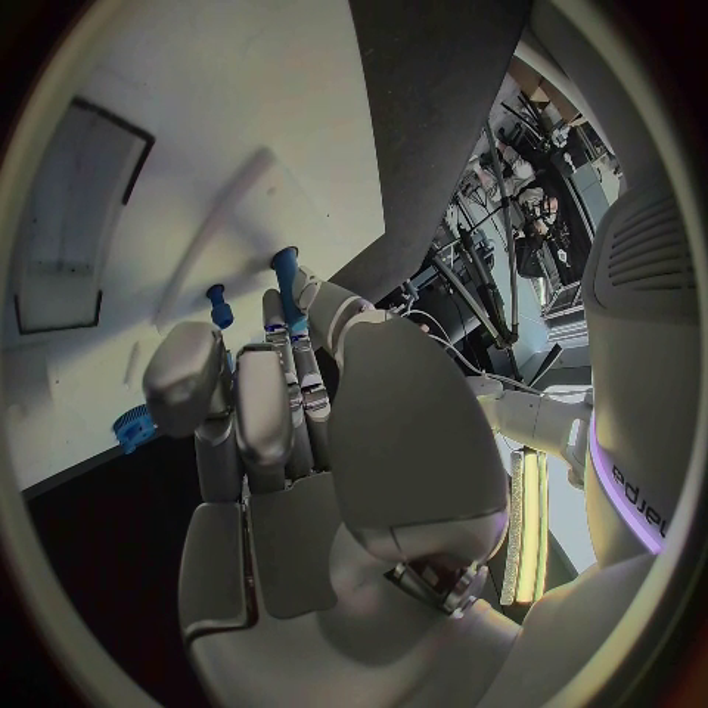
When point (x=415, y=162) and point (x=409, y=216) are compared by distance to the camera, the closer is point (x=415, y=162).
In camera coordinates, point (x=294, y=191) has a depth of 9.4 cm.
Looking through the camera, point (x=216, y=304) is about 10.6 cm away.
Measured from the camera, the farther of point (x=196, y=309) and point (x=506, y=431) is point (x=506, y=431).
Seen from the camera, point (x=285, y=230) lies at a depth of 11.4 cm.
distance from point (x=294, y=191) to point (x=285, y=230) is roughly 2.4 cm
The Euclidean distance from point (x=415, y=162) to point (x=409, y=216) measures 8.8 cm.
